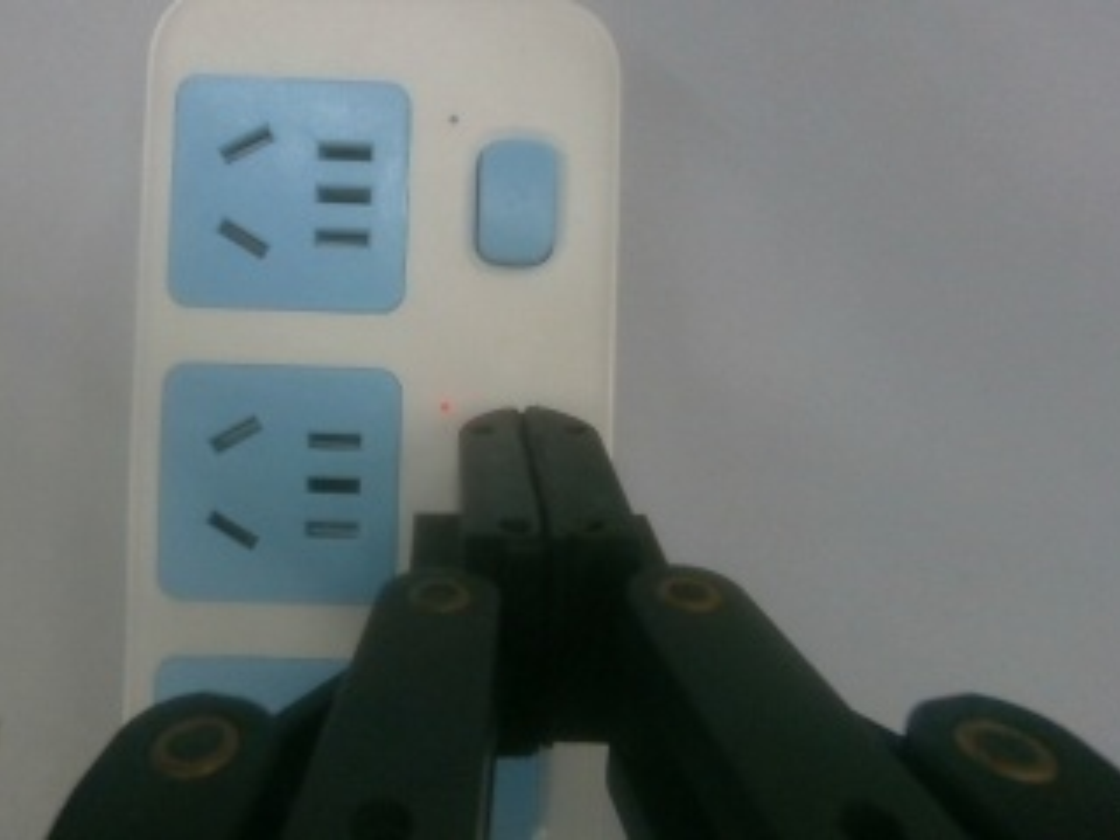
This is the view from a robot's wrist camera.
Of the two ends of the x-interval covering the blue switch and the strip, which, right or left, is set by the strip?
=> Left.
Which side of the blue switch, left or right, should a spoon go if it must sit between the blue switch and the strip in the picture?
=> Left.
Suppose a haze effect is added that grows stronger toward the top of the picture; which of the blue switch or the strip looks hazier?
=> The blue switch.
